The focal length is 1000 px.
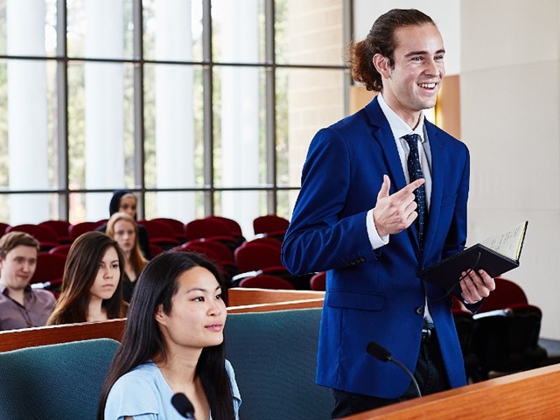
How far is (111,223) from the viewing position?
21.3 feet

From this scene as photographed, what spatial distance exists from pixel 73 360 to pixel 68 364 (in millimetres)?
27

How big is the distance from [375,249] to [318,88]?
455 inches

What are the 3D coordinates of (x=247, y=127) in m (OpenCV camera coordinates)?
(-0.43, -1.09, 13.16)

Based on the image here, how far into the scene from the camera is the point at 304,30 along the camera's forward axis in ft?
44.5

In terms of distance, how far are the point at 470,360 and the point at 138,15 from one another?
8.25 m

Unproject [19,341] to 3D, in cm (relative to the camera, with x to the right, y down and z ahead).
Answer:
(-84, 43, 324)

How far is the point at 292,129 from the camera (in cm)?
1341

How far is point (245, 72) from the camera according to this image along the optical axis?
1312 centimetres

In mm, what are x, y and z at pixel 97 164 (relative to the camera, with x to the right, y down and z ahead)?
(-2234, -562, 12256)

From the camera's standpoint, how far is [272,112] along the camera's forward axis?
1331 cm

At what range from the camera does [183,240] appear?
35.3 feet

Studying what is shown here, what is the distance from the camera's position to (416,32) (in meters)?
2.25

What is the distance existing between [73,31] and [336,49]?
361 centimetres

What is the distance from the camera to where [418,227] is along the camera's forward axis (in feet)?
7.46

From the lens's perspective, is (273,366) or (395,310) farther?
(273,366)

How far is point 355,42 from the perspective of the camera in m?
2.50

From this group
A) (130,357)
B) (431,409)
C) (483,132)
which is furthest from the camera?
(483,132)

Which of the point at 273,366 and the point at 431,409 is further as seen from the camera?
the point at 273,366

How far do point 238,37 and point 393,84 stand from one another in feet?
36.3

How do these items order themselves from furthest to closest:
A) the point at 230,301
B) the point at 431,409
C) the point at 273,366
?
the point at 230,301 > the point at 273,366 > the point at 431,409

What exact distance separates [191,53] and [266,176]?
1893mm

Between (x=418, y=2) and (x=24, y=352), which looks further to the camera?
(x=418, y=2)
